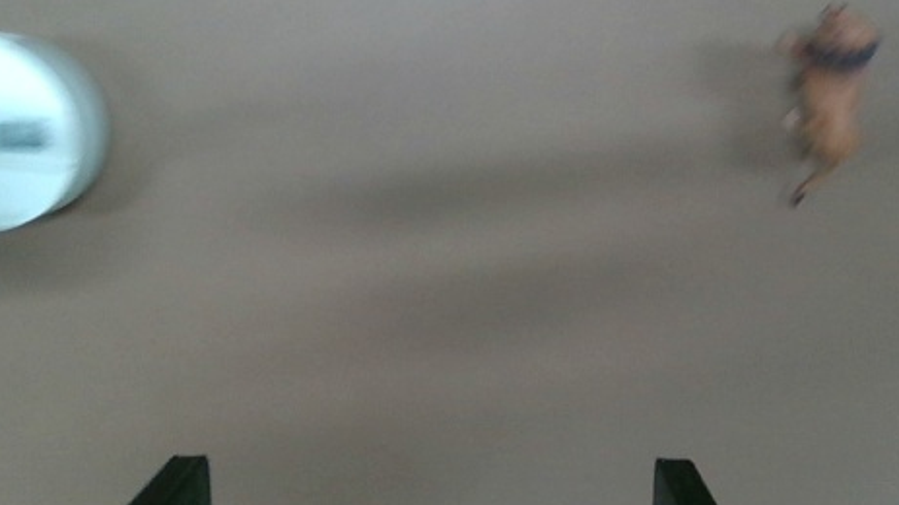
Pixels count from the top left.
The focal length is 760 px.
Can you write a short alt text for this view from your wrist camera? Blurry wrist-camera view of a tan animal figure and a white rounded object on a plain surface.
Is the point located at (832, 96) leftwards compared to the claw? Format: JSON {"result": false}
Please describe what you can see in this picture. A blurry view of a plain greyish-brown surface shows a white rounded object partly cut off at the left, a small tan animal figure with a dark band around it at the upper right, and two dark gripper tips at the bottom edge.
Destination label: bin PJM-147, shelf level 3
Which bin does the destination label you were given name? The label names bin PJM-147.
